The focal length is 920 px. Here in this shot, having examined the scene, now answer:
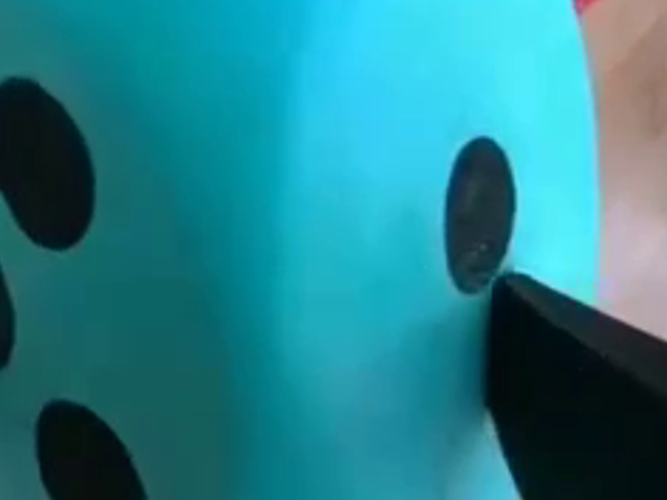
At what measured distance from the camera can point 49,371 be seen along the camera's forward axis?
9.1 cm

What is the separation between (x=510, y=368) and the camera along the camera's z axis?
0.351ft

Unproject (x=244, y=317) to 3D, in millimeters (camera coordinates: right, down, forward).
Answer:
(-8, 6, 82)

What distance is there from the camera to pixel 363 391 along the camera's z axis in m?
0.09

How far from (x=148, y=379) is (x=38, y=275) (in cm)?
1.5

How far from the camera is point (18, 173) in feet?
0.28

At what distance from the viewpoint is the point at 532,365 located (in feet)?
0.34

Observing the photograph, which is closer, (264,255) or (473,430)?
(264,255)

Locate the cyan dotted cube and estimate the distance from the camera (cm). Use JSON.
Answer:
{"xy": [244, 213], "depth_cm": 8.0}

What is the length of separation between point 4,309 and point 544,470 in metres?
0.06

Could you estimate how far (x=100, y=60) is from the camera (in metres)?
0.08

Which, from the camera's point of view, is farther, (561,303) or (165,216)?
(561,303)

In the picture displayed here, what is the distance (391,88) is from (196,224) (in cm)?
2.2

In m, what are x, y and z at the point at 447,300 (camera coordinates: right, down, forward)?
(0.011, 0.005, 0.098)

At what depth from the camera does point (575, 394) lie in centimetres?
9.5

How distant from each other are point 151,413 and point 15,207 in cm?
2.4

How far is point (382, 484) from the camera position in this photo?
0.316ft
